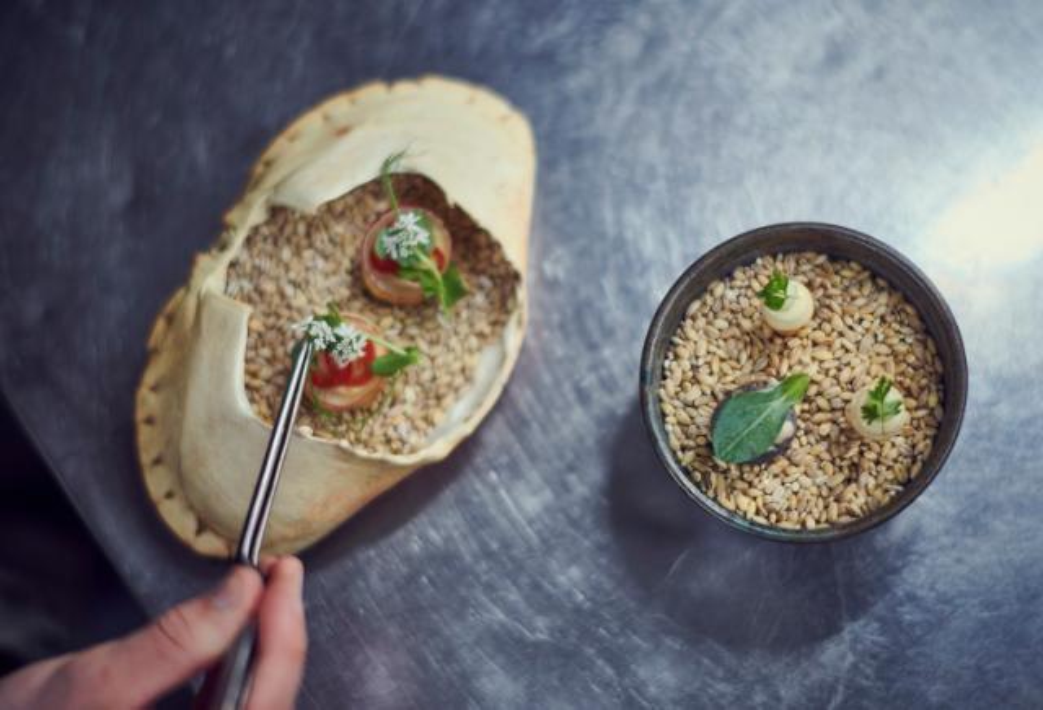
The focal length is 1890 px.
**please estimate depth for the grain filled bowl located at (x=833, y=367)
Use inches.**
Somewhere near 25 inches.

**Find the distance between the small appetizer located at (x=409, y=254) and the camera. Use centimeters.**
The depth is 64 centimeters.

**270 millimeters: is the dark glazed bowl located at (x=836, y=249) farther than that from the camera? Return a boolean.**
True

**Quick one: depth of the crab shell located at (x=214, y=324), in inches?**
Maybe 25 inches.

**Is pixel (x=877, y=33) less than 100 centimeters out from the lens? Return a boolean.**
True

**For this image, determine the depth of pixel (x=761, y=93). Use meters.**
Pixel (x=761, y=93) sits about 0.67 meters away.

